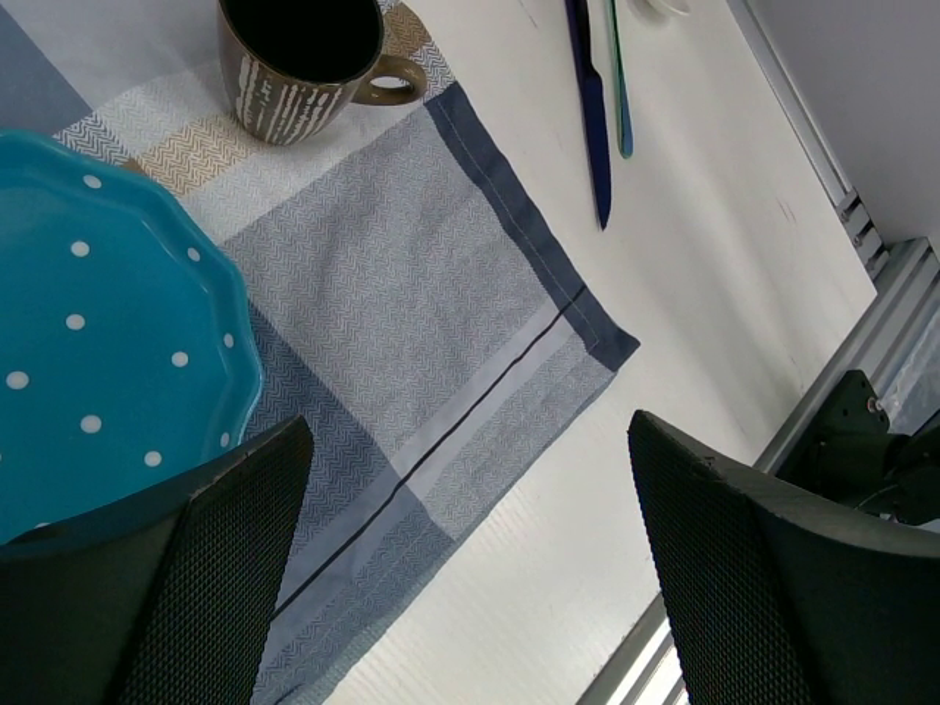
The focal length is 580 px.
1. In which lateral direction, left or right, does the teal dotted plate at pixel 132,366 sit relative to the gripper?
left
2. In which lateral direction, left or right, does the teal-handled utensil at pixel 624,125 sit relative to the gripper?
right
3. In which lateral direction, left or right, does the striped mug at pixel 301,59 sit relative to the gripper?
left
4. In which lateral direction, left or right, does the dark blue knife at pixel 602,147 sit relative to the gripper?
right
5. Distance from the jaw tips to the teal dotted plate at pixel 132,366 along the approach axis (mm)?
81
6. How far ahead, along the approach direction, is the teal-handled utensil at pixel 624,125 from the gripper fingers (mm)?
321
